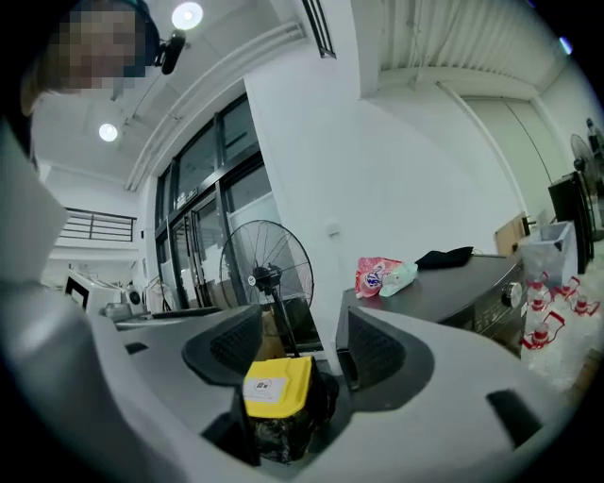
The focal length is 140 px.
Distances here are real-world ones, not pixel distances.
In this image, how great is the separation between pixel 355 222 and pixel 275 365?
1.093 meters

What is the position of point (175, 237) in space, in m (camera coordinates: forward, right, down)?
(2.307, -2.609, -0.025)

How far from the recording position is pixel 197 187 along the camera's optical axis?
6.656ft

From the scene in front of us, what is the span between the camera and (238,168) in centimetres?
183.7

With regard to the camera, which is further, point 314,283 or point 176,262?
point 176,262

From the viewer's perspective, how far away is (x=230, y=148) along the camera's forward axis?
2.107 m

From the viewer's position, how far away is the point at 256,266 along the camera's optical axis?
1023 millimetres

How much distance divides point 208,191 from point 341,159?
81.91 inches

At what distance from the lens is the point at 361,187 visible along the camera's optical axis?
1043 millimetres

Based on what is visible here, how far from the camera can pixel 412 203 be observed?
2.999 ft

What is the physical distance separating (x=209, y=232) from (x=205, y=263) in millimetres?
502

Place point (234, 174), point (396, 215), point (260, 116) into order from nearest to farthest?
1. point (396, 215)
2. point (260, 116)
3. point (234, 174)

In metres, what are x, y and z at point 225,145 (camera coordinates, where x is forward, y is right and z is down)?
(2.177, -1.466, -1.729)

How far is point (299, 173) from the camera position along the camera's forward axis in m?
1.216

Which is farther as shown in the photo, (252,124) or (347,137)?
(252,124)

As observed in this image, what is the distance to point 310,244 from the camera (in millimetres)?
1151

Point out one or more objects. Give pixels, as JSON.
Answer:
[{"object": "yellow bin", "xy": [275, 389]}]

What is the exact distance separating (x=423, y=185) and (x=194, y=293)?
11.071 feet
